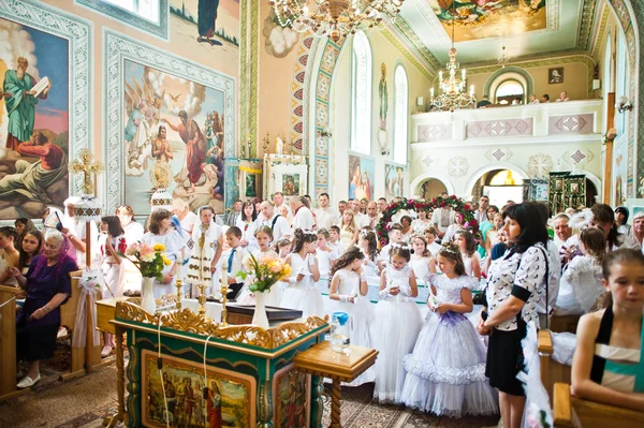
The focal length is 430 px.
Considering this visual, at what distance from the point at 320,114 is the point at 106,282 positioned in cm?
831

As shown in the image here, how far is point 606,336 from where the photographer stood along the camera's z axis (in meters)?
2.02

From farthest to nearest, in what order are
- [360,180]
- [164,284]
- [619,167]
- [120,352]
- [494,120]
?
1. [494,120]
2. [360,180]
3. [619,167]
4. [164,284]
5. [120,352]

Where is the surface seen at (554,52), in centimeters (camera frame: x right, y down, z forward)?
(1089, -760, 2012)

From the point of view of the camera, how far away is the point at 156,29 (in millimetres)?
9531

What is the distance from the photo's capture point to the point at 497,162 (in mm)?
18500

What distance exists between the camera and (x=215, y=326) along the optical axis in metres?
2.94

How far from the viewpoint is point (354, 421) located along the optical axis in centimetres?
387

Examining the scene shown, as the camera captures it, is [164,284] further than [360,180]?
No

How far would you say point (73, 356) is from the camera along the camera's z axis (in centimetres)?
482

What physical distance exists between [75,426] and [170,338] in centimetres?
146

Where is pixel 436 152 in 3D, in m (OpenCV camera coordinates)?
(5.25, -2.81, 19.70)

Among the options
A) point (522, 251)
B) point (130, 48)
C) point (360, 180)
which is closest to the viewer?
point (522, 251)

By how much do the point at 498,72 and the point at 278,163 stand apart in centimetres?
1526

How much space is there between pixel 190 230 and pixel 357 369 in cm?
607

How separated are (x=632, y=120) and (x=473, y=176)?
10261 mm

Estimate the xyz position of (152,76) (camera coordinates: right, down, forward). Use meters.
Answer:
(-3.72, -3.02, 9.45)

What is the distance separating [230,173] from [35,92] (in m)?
4.92

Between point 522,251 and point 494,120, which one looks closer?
point 522,251

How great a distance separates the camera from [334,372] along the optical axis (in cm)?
266

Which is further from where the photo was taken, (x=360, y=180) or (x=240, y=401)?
(x=360, y=180)

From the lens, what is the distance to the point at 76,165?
679 centimetres

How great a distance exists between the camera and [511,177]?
75.0 feet
